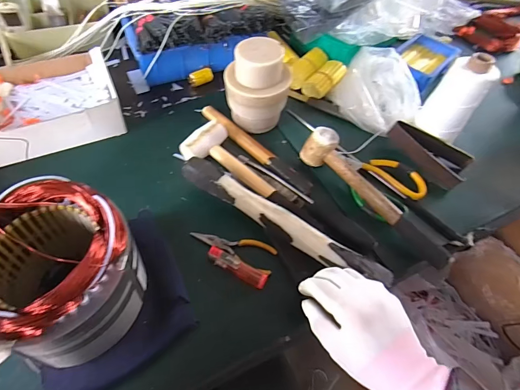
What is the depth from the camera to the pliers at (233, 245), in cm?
47.1
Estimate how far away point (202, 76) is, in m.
0.700
